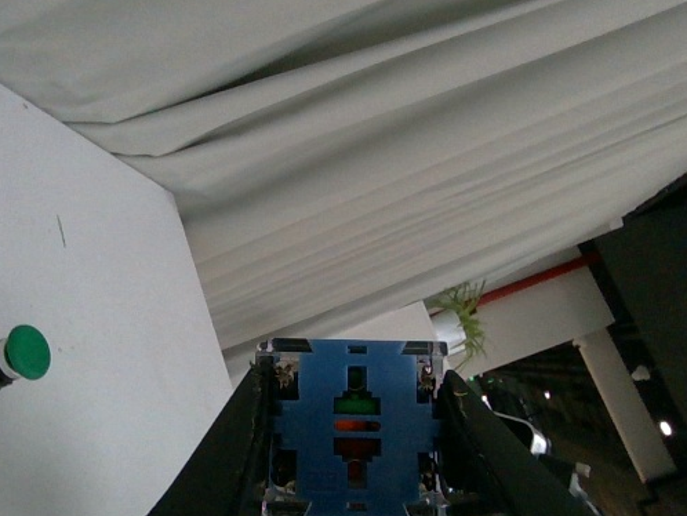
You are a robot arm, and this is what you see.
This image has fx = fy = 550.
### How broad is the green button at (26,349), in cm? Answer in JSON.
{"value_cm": 2.9}

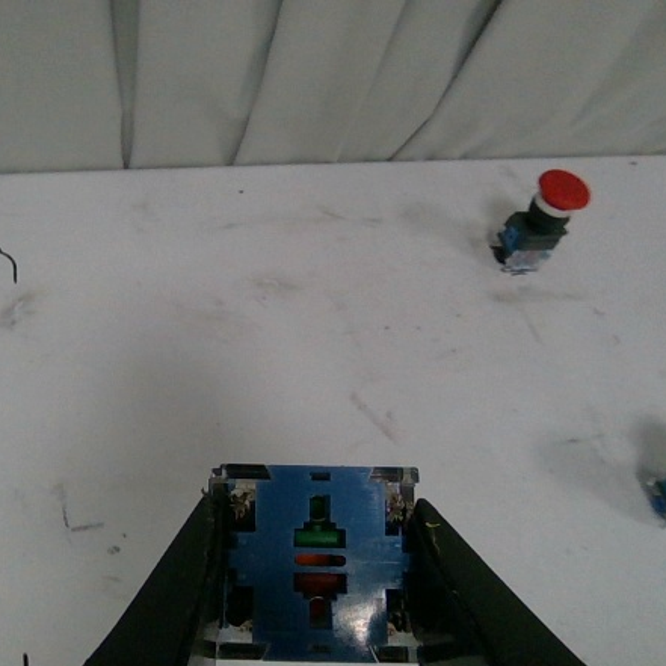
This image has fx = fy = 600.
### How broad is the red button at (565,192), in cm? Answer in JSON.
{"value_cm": 3.4}

